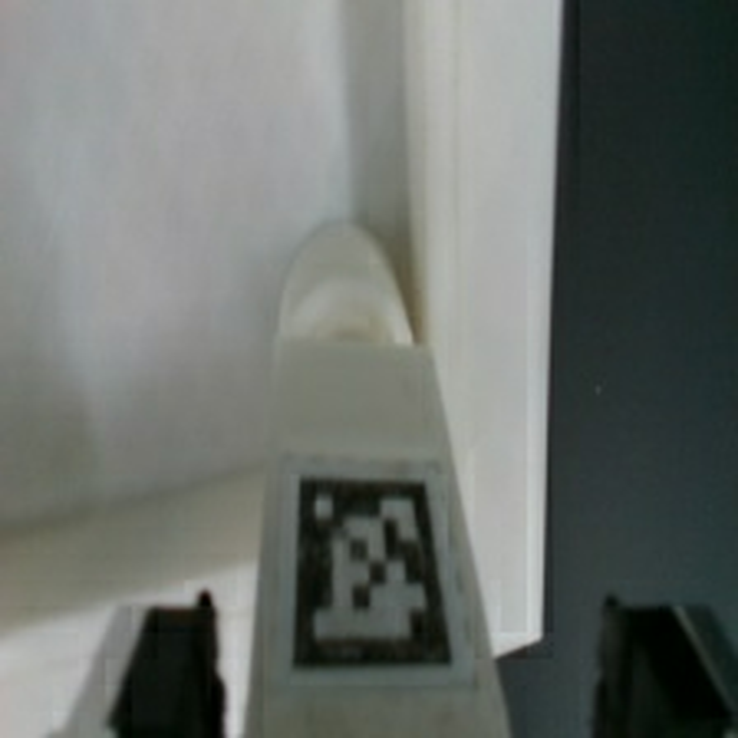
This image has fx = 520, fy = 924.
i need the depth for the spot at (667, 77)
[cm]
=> ~13.4 centimetres
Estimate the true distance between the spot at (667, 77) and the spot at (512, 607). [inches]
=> ~3.4 inches
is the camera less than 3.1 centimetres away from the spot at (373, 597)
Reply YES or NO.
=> NO
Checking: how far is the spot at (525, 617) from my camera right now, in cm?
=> ~13.1 centimetres
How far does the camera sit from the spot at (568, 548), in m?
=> ~0.164 metres
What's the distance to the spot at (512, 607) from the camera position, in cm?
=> ~13.0 centimetres
